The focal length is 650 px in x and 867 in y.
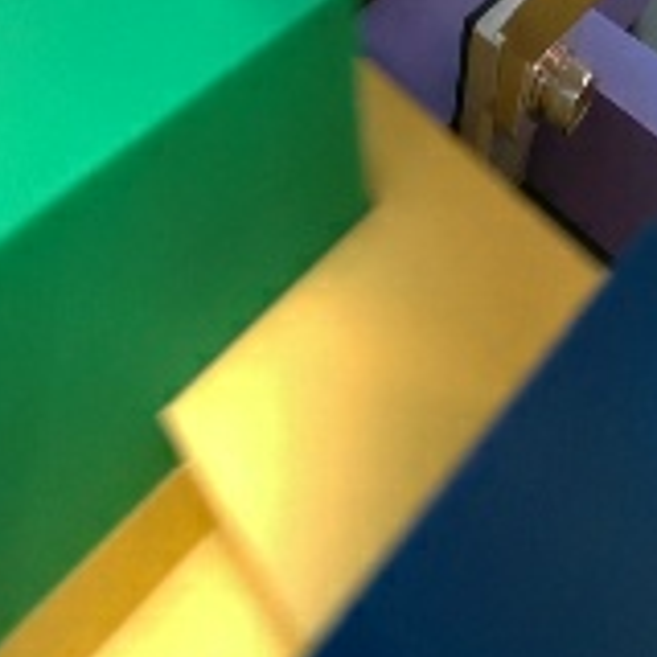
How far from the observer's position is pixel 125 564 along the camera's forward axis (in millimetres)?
84

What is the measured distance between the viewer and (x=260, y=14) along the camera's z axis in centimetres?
6.0

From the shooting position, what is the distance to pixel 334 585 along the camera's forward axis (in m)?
0.06

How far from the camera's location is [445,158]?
86mm

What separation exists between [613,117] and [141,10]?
0.10 m

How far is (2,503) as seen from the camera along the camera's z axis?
65 mm

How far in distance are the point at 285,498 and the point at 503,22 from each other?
0.07m

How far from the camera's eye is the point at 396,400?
0.07 meters

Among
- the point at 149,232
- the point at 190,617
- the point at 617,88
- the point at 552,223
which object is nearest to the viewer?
the point at 149,232

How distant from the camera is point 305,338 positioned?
76 millimetres

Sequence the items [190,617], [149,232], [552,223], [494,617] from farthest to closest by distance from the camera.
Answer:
[552,223]
[190,617]
[149,232]
[494,617]

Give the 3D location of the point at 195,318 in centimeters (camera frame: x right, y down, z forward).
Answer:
(-1.4, -0.1, 7.0)

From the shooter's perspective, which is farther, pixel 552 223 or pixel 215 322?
pixel 552 223

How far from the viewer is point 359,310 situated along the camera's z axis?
0.08 m

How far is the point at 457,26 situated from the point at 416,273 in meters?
0.07

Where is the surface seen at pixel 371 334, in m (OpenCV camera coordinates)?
(0.005, 0.000, 0.075)

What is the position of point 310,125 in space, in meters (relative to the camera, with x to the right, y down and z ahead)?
(-0.002, -0.016, 0.068)

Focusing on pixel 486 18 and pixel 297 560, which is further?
pixel 486 18

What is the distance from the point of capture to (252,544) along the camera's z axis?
67 millimetres

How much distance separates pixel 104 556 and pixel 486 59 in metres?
0.08

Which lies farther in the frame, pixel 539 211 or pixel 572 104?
pixel 539 211
